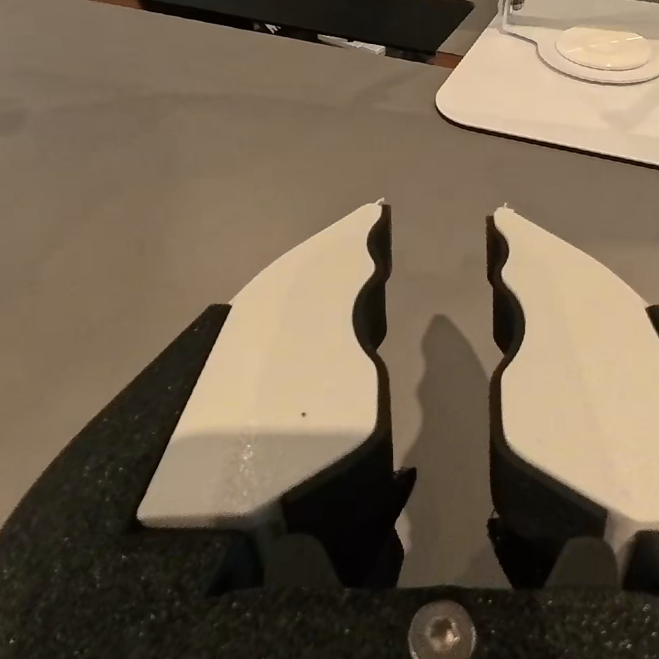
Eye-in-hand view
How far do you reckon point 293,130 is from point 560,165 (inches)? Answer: 5.8
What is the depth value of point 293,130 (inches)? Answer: 12.0
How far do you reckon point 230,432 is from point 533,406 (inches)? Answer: 1.6
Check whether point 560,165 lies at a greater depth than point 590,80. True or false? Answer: False
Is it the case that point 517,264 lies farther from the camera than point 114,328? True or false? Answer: False
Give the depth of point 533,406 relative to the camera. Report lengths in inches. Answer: 2.9
